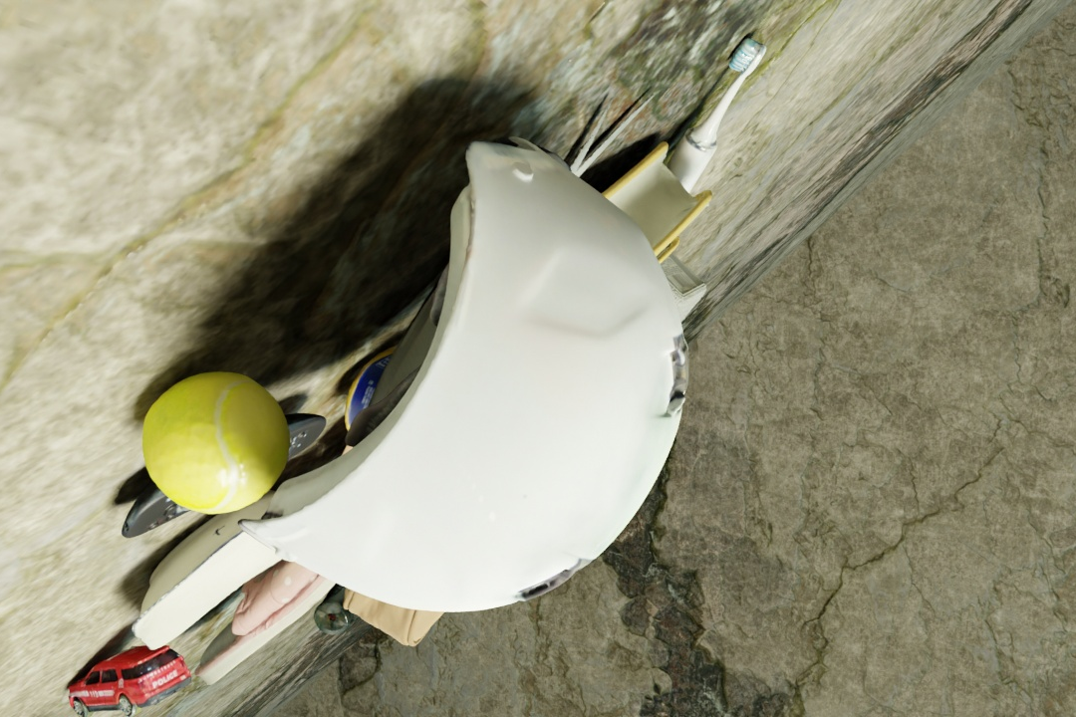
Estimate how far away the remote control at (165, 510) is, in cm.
52.7
